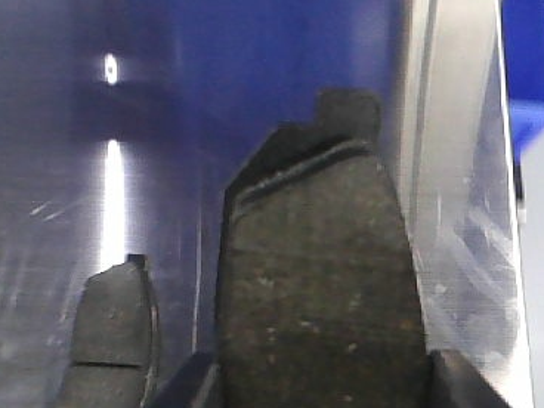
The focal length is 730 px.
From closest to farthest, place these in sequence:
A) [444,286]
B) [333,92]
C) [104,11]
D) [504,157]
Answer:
[333,92], [444,286], [504,157], [104,11]

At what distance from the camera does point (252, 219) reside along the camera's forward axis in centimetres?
12.5

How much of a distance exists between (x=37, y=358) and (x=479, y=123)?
0.245m

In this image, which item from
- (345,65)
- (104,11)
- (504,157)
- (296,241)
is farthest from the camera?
(104,11)

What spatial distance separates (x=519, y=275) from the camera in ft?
1.127

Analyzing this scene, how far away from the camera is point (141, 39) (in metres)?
0.418

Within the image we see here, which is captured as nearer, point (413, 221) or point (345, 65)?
point (413, 221)

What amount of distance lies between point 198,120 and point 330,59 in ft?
0.261

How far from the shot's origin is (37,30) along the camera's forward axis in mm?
426

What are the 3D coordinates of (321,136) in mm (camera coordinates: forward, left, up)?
(136, -9, 13)

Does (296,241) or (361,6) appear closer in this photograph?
(296,241)

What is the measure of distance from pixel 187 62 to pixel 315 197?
298 millimetres

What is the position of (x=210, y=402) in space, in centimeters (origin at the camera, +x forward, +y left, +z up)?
(10.7, 0.9, -2.9)

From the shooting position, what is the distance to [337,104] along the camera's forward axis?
168 mm

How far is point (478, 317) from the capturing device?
333 mm

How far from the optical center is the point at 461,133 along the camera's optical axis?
376mm

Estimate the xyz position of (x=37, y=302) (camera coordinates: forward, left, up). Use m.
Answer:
(0.353, 0.110, -0.046)

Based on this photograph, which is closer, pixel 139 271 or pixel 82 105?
pixel 139 271

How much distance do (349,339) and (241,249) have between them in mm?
24

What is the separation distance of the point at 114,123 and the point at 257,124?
7.6cm

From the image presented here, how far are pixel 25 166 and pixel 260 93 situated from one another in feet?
0.415

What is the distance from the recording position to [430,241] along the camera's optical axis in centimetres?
35.1

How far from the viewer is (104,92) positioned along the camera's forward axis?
40.4cm
